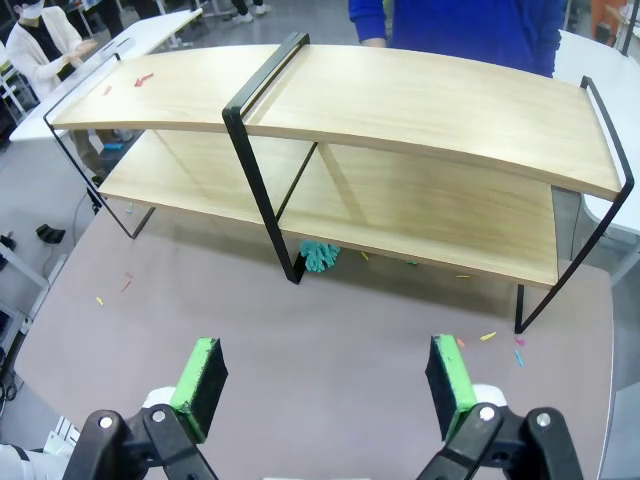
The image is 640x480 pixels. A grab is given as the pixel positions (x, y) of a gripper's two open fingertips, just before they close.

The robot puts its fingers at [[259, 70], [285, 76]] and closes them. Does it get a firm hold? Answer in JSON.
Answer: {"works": true}

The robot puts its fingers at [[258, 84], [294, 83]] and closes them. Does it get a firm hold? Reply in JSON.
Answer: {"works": false, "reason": "finger_hits_object"}

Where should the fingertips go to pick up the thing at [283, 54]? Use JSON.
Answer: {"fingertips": [[238, 82], [284, 92]]}

